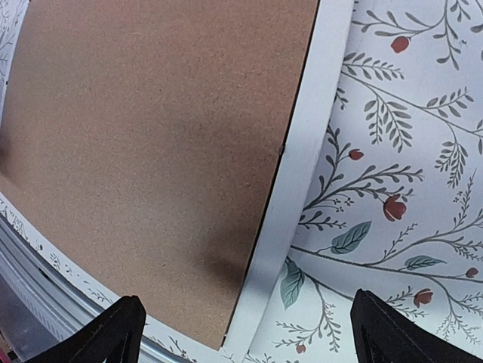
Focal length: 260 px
Would a 4 cm advance of the TCP along its approach vector fall short of the brown backing board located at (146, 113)?
A) No
B) Yes
-> B) Yes
Shift the hand to face the brown backing board: how much over and up or down?
A) left: 5.3 cm / up: 6.5 cm
B) right: 5.3 cm / down: 6.5 cm
C) left: 5.3 cm / down: 6.5 cm
D) right: 5.3 cm / up: 6.5 cm
-> A) left: 5.3 cm / up: 6.5 cm
